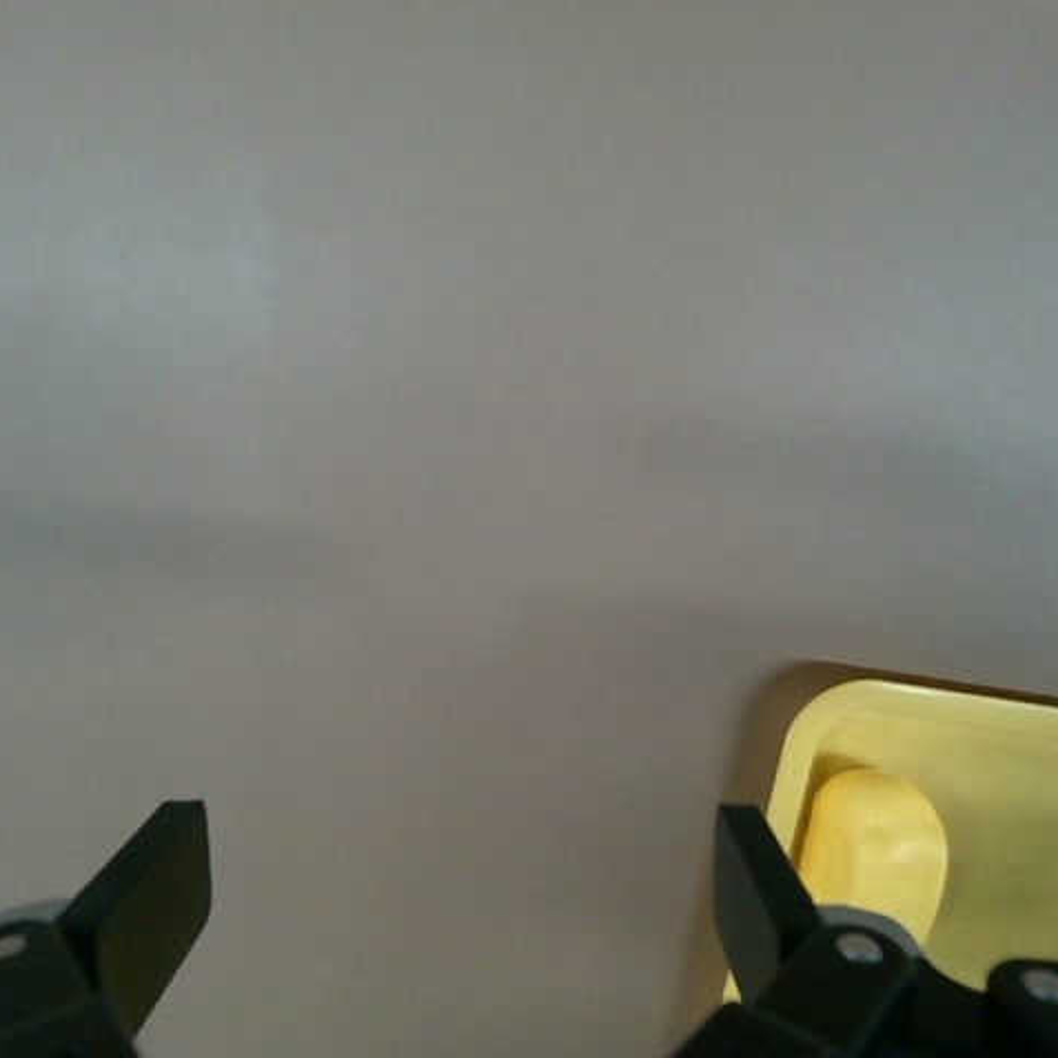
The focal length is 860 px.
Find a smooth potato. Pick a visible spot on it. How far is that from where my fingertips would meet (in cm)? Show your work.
Where the fingertips would meet: at (462, 860), depth ≈ 16.4 cm
Smooth potato: at (870, 832), depth ≈ 38.3 cm
Ahead = object depth - fingertip depth = 38.3 - 16.4 = 21.9 cm
Right of the fingertips ≈ 16.9 cm
Down from the fingertips ≈ 7.1 cm
Distance = √(ahead² + right² + down²) = √(21.9² + 16.9² + 7.1²) = 28.6 cm
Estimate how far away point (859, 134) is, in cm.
36.0
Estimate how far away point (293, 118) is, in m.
0.372
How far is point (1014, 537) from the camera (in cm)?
39.3
